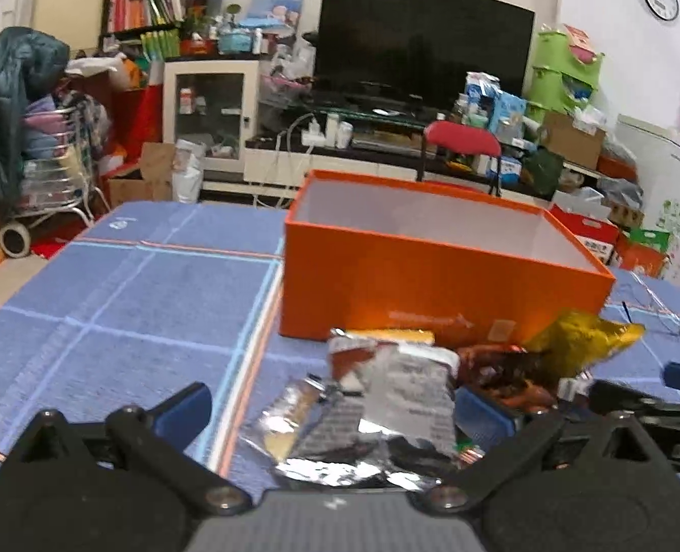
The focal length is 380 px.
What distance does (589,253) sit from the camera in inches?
12.40

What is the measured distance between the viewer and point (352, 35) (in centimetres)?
153.5

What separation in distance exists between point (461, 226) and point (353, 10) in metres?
1.592

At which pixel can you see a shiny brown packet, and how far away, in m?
(499, 369), 0.235 m

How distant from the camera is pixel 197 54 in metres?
1.449

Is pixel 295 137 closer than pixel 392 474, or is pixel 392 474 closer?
pixel 392 474

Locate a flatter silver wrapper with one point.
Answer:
(296, 415)

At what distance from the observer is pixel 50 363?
0.241 metres

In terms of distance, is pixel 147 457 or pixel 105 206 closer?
pixel 147 457

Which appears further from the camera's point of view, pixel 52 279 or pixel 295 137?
pixel 295 137

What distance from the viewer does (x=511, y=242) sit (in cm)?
43.4

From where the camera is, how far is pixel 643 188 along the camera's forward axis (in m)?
1.454

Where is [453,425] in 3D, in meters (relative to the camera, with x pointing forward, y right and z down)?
(0.175, 0.058, 0.075)

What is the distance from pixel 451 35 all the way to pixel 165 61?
134.5cm

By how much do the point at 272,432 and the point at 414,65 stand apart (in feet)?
5.879

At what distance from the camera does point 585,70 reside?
57.08 inches

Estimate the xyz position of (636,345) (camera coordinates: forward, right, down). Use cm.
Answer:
(36.8, 37.9, 8.2)

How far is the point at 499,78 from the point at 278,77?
40.78 inches

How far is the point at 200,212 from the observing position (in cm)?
53.7

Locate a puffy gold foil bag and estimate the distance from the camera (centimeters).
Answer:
(580, 339), 22.5 centimeters
